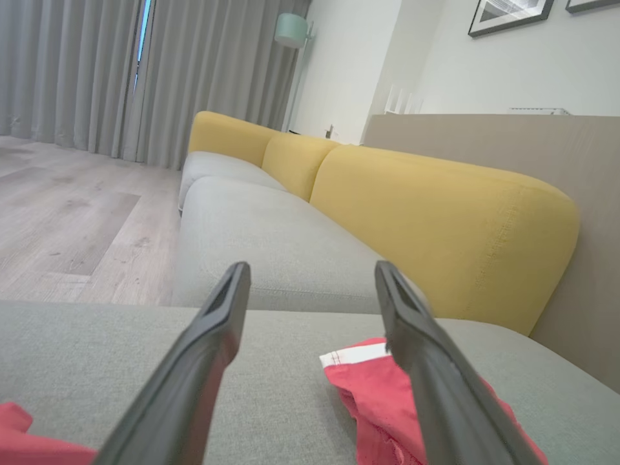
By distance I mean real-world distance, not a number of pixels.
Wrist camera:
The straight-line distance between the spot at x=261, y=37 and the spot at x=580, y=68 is 294 cm.
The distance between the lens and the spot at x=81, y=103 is 290 cm.
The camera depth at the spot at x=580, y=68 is 113 cm.
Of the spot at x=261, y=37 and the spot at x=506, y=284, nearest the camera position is the spot at x=506, y=284.
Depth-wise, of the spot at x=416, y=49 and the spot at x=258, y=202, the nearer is the spot at x=258, y=202.
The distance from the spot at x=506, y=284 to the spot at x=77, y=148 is 364 cm.
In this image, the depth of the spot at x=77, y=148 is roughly 300 cm.
